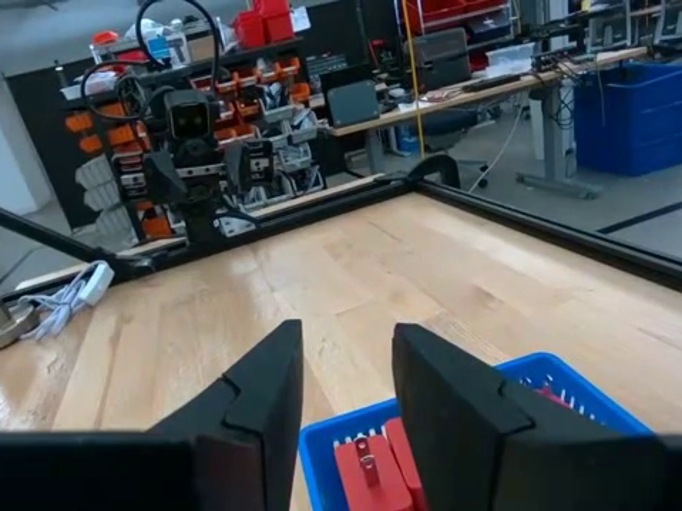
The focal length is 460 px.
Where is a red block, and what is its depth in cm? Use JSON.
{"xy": [376, 490], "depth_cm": 20.6}
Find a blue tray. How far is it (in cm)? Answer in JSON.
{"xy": [537, 369], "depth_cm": 25.5}
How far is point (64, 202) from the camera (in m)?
4.646
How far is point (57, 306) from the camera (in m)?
0.644
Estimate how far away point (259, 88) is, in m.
2.251
